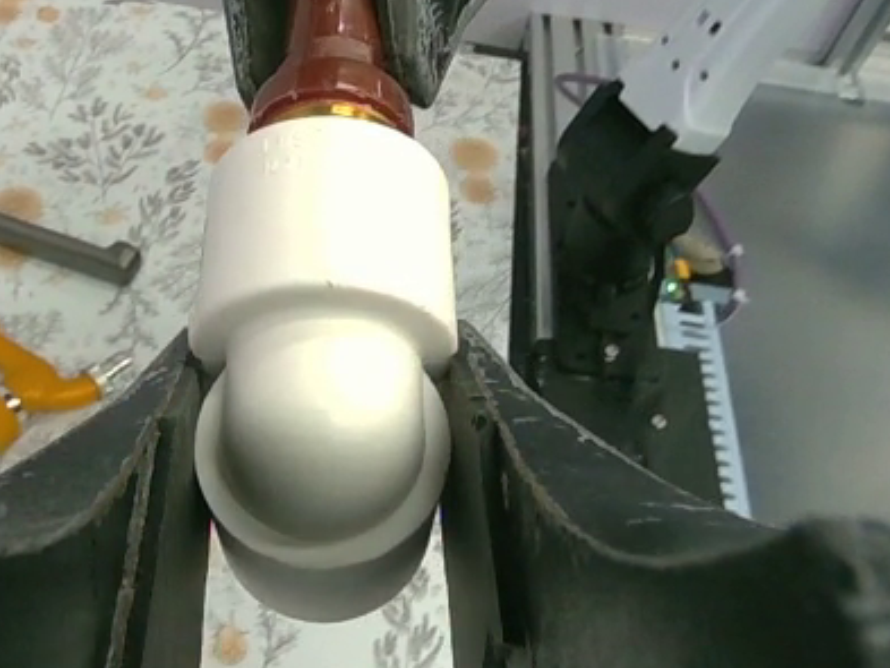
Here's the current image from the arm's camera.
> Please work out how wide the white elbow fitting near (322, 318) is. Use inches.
About 1.2 inches
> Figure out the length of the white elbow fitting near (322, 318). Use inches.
About 2.7 inches
